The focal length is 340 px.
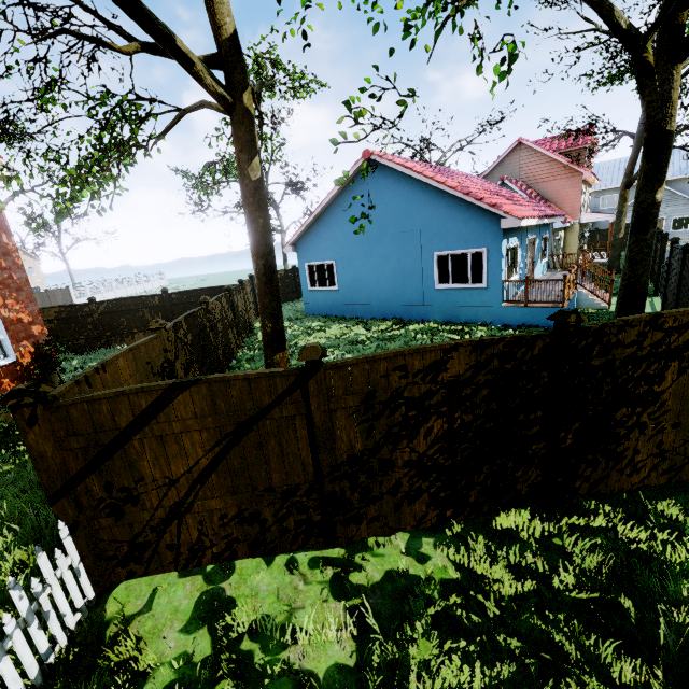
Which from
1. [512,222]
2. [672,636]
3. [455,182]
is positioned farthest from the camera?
[455,182]

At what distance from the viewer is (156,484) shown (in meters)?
3.83

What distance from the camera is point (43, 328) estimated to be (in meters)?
10.8

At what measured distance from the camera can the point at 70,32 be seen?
4.89m

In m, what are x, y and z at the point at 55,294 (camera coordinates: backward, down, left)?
(-36.75, -5.34, 30.84)

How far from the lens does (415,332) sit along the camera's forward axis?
13.0 metres

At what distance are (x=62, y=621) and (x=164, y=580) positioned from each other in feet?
3.09

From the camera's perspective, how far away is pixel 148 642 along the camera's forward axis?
11.2ft

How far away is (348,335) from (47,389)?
1063cm

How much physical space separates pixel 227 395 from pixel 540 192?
97.0 ft

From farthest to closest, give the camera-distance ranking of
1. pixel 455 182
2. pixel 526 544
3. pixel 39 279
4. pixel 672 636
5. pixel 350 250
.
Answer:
pixel 39 279
pixel 350 250
pixel 455 182
pixel 526 544
pixel 672 636

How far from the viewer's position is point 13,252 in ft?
33.1

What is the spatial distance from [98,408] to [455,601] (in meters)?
4.25

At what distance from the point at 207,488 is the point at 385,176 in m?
13.3

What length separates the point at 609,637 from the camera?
10.4ft

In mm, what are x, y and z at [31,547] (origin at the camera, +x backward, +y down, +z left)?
(-4590, 2704, 4167)

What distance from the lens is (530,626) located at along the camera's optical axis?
3.23 m

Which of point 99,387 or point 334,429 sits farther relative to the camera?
point 99,387

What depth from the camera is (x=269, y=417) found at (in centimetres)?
375

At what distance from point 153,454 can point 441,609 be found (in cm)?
346

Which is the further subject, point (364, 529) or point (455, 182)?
point (455, 182)

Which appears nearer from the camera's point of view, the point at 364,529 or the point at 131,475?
the point at 131,475

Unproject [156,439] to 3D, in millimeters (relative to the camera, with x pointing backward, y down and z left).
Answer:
(-3691, 1021, 2013)
